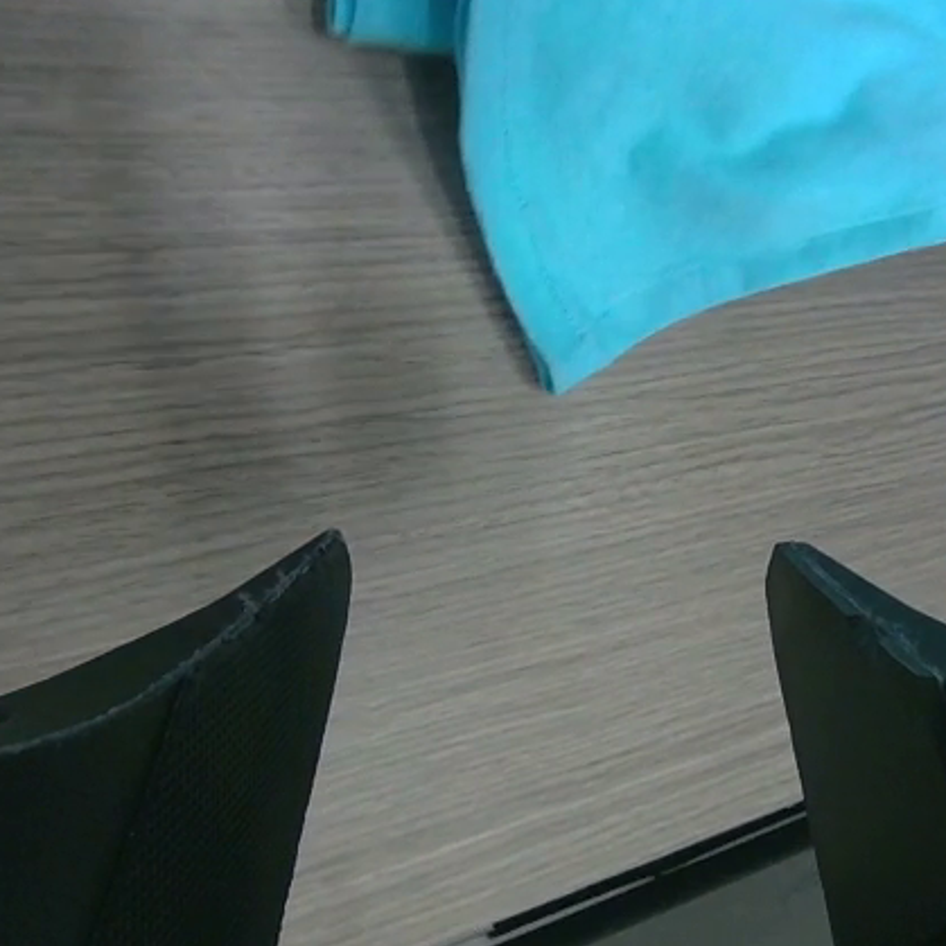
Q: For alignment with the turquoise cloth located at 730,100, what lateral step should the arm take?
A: Just about 3.5 cm to the right.
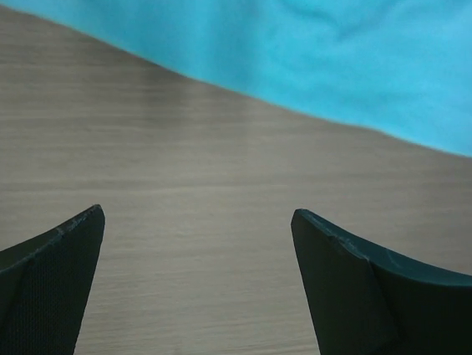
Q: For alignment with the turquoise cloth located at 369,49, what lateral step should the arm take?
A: Just about 11.2 cm to the right.
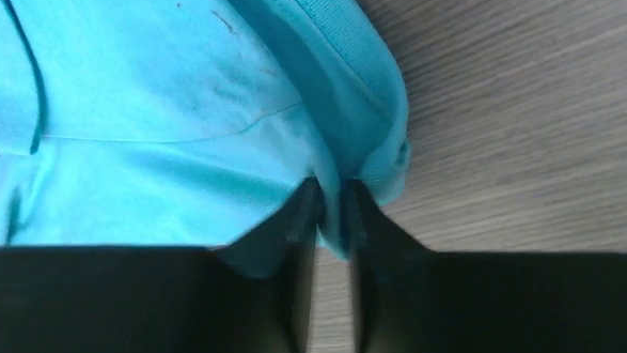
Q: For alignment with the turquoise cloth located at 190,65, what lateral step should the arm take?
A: Just about 5.2 cm to the left.
